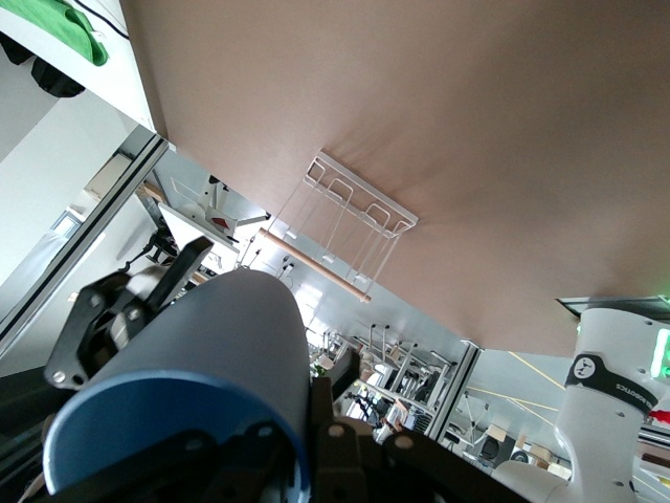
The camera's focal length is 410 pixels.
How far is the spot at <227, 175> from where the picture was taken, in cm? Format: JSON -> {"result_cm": 114.6}
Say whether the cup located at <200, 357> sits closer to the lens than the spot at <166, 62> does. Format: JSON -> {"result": true}
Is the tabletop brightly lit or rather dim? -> Rather dim, with soft shadows
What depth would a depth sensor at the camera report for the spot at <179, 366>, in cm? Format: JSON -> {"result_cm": 11.1}
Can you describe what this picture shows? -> A gripper holds a cup that is grey outside and blue inside near a brown tabletop with a white wire rack on it, with a white robot arm to the right and a cluttered lab behind.
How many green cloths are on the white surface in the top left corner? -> There is one green cloth there.
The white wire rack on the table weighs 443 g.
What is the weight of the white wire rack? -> 443 g
